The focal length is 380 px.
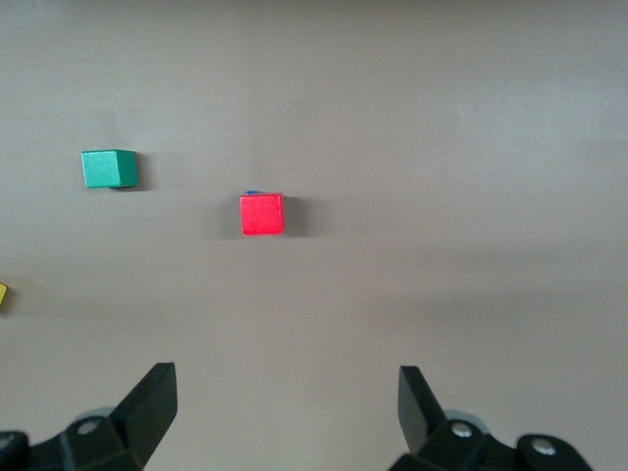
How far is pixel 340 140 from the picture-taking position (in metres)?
0.541

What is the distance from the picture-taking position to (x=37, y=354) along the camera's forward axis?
0.592 metres

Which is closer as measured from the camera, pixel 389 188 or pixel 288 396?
pixel 389 188

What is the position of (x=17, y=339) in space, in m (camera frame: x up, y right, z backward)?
(-0.160, -0.468, -0.588)

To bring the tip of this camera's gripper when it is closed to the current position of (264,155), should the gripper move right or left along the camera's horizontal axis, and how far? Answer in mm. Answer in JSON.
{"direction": "left", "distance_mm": 64}

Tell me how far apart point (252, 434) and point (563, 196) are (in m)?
0.602

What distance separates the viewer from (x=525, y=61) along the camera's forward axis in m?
0.522

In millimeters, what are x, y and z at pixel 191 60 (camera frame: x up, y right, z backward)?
(246, -174, -526)

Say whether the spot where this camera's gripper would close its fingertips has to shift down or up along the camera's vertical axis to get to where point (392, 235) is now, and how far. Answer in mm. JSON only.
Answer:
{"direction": "up", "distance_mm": 61}

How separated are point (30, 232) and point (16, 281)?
0.082 m

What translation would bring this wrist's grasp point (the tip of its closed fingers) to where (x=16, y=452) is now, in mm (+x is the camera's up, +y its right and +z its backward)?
(4, -67, 66)

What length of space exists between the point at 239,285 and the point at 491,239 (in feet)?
1.248

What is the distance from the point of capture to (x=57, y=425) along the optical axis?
0.610 metres

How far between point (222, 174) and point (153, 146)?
0.106 m

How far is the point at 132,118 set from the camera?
53.8 centimetres

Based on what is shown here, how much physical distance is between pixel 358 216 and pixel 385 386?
0.272 metres

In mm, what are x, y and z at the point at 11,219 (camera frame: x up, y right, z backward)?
(26, -455, -560)

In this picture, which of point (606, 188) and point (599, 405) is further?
point (599, 405)

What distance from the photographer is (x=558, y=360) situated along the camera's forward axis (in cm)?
58.8

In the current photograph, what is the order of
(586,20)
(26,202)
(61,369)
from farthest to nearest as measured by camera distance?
1. (61,369)
2. (26,202)
3. (586,20)

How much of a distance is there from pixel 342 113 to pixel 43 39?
0.428m

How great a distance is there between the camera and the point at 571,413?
1.973 ft

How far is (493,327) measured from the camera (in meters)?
0.581

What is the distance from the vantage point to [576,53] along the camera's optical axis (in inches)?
20.45

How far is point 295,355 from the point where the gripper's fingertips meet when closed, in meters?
0.445

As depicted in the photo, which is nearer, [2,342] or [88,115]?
[88,115]

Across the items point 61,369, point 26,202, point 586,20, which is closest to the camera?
point 586,20
